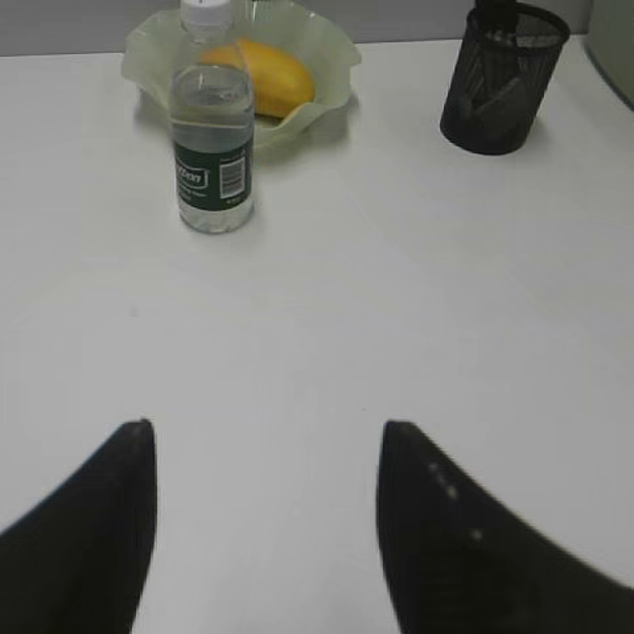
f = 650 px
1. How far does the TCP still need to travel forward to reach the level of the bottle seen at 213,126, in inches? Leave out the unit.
13.7
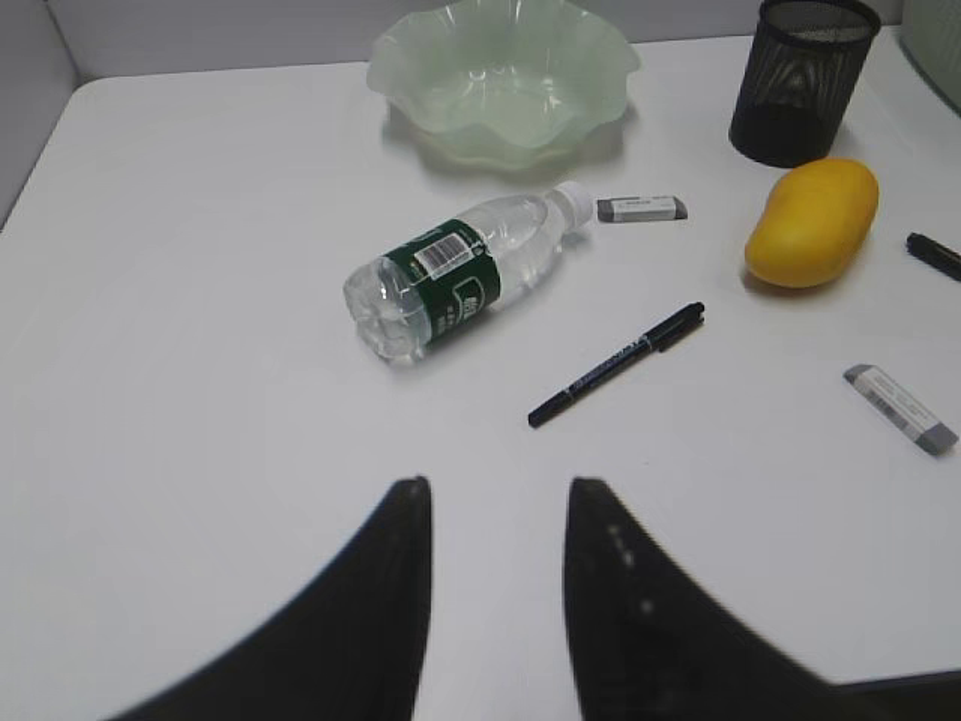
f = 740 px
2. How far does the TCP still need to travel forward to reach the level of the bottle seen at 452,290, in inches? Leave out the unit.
11.9
